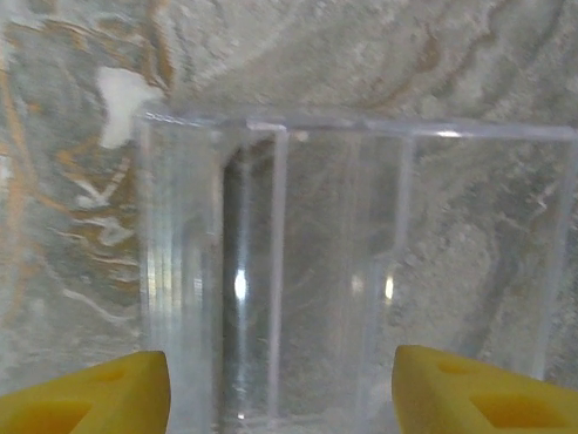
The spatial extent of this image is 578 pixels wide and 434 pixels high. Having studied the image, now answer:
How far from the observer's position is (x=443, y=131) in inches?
5.81

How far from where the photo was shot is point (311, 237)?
14.5 centimetres

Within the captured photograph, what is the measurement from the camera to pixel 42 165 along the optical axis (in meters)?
0.121

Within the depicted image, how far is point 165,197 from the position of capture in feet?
0.430

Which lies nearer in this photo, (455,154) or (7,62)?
(7,62)

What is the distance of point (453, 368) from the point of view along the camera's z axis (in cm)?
8.1

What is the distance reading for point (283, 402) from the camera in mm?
159

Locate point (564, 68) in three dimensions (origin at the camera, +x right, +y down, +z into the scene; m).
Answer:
(0.092, -0.050, 0.153)

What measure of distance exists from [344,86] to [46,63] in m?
0.082

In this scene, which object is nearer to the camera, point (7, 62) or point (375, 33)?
point (7, 62)

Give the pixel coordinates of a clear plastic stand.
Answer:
(357, 266)

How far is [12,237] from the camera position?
0.123 meters

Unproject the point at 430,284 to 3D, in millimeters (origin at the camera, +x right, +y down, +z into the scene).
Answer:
(49, 23, 161)

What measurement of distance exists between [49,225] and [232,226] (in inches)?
2.02

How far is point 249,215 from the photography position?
139 millimetres

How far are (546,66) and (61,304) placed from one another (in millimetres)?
170

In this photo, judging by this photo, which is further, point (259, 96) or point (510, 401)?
point (259, 96)

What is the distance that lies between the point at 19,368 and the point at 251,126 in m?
0.099
